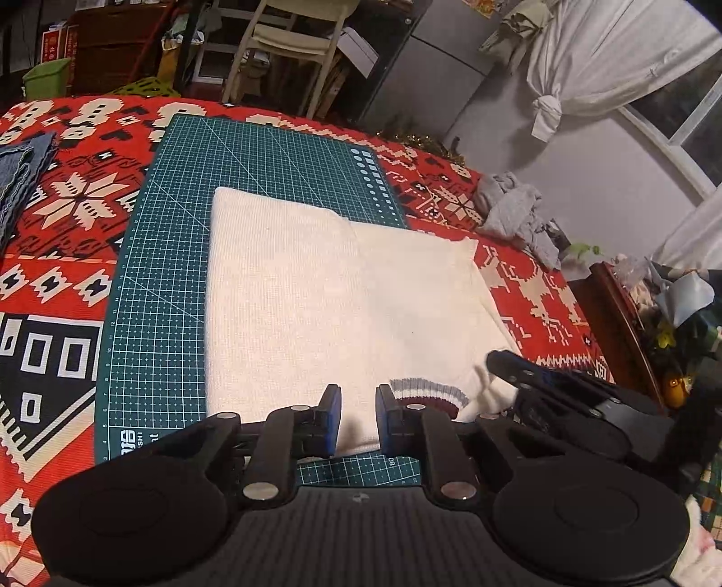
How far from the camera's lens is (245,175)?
32.2 cm

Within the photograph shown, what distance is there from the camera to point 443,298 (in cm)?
31.4

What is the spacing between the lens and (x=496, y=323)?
1.119 feet

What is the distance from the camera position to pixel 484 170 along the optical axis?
1.57 metres

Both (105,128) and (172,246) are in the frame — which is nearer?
(172,246)

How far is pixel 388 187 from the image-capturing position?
421 mm

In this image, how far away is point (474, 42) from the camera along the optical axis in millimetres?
1165

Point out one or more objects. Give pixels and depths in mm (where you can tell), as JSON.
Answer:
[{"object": "cream sweater", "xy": [293, 294], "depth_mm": 229}, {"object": "folded blue cloth", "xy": [20, 174]}, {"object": "green mat", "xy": [158, 289], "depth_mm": 214}, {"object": "red patterned blanket", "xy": [68, 253]}]

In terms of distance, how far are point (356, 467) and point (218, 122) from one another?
1.404ft

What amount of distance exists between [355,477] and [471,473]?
0.16m

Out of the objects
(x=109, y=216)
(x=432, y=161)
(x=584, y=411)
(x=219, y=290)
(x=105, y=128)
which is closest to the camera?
(x=584, y=411)

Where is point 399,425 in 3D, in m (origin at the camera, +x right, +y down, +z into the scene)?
(0.012, 0.036, 0.104)

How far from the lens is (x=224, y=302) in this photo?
201mm

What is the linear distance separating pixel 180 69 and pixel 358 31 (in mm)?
871

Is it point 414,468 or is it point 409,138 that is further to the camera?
point 409,138

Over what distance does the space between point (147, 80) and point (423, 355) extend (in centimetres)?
171.3

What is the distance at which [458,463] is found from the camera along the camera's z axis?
0.226ft

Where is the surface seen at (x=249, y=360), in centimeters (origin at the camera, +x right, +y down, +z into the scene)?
(-6.6, 2.7, 19.1)
